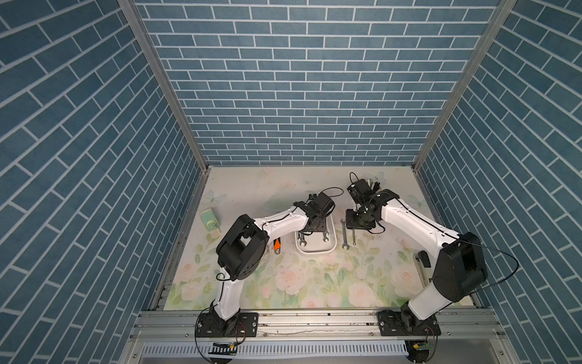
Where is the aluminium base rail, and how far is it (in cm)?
(351, 326), 76.3 cm
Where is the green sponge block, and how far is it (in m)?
(209, 220), 0.935 m
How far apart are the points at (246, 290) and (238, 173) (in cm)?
60.6
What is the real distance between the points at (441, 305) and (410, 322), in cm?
16.4
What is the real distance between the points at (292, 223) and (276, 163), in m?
0.703
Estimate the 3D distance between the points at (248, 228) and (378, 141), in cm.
85.6
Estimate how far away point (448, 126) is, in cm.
101.9
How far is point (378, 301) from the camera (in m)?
0.806
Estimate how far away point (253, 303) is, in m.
0.797
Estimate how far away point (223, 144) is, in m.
1.158
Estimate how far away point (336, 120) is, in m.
1.052
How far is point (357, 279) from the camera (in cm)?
85.4
